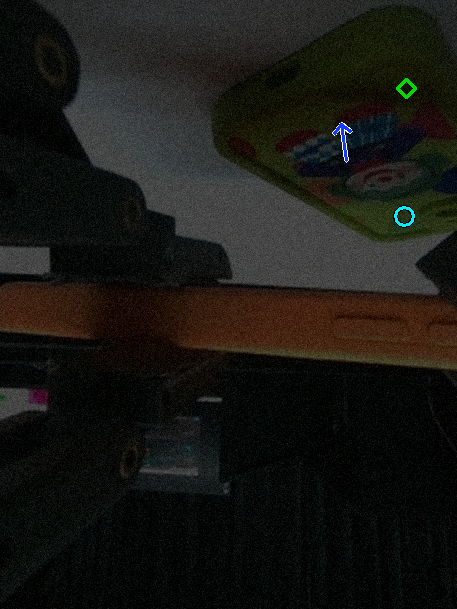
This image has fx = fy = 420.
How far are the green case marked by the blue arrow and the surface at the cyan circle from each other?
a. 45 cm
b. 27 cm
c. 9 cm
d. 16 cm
c. 9 cm
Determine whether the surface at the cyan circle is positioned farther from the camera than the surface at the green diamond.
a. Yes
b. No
a. Yes
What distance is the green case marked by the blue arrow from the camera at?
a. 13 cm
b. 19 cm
a. 13 cm
